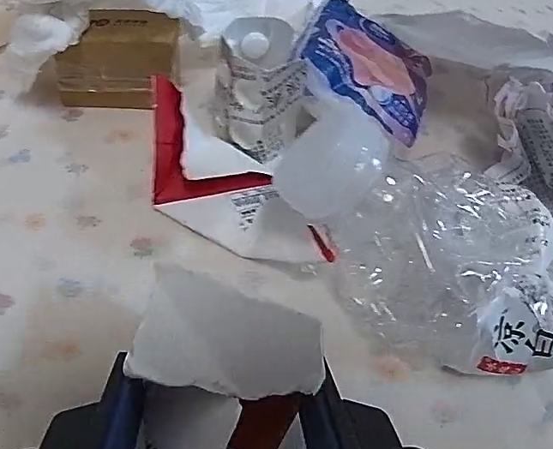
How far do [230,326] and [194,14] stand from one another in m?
0.135

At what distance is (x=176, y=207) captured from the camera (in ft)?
0.547

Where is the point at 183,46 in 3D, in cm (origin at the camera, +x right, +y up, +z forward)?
(-4.1, 8.1, 22.9)

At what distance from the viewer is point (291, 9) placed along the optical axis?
8.43 inches

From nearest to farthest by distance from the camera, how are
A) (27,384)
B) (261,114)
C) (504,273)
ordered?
1. (27,384)
2. (504,273)
3. (261,114)

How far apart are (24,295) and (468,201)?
0.139 metres

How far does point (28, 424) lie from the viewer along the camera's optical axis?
11.6 cm

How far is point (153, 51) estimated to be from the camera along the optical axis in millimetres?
178

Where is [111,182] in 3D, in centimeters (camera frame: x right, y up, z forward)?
(-5.5, 1.5, 17.2)

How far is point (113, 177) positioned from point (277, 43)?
0.240 ft

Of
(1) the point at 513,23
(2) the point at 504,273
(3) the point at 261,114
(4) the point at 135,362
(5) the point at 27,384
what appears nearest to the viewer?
(4) the point at 135,362

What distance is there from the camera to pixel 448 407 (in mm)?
137

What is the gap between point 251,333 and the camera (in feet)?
0.338

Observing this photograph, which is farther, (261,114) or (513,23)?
(513,23)

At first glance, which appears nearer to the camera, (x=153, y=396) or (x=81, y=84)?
(x=153, y=396)

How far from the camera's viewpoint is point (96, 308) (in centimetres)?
14.0

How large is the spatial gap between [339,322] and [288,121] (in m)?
0.074

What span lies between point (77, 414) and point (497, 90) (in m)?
0.176

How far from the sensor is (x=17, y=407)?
11.8cm

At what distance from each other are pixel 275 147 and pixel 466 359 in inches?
3.85

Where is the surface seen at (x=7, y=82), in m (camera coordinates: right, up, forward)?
(-0.114, 0.062, 0.199)

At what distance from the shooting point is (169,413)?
0.098 m

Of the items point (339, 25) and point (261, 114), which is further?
point (339, 25)
